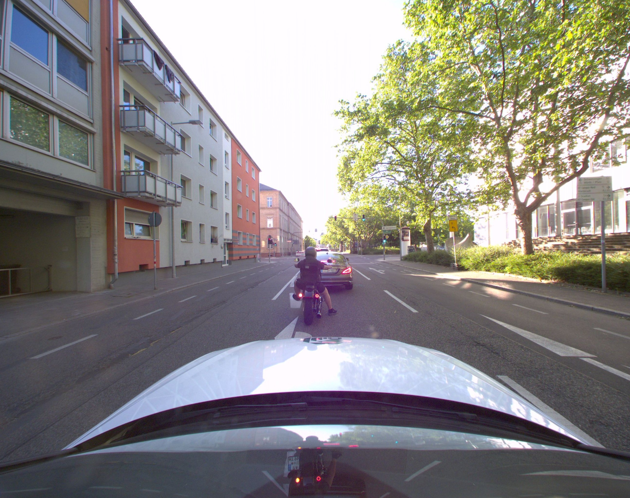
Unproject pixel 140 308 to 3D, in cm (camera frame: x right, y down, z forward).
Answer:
(-516, 175, 680)

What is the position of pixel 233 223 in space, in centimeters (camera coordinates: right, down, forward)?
(-821, -223, 2242)

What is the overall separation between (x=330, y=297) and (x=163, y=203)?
10584mm

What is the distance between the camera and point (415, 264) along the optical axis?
20600 mm

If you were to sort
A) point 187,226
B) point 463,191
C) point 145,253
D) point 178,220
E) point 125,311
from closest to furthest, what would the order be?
point 125,311 → point 145,253 → point 178,220 → point 187,226 → point 463,191

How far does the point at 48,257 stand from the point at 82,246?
149 centimetres

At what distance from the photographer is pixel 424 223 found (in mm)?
22475

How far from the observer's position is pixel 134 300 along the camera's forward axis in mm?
7967

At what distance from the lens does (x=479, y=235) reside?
33097mm

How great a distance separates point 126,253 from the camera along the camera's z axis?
10239 millimetres

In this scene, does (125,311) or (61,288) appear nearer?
(125,311)

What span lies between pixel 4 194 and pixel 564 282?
1839 cm

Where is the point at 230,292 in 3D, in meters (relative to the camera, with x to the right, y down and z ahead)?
(-3.43, 1.70, 9.11)

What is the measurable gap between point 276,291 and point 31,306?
23.2ft

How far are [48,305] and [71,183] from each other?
366cm

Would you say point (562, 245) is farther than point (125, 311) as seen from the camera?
Yes

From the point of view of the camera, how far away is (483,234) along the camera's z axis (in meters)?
32.2

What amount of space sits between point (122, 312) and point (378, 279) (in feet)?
32.3

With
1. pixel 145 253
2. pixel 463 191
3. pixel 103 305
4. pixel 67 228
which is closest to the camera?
pixel 103 305

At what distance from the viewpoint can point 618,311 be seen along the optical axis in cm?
538

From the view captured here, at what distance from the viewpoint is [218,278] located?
13976 mm

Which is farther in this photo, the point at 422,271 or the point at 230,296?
the point at 422,271

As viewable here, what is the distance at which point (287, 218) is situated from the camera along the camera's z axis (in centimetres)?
6016
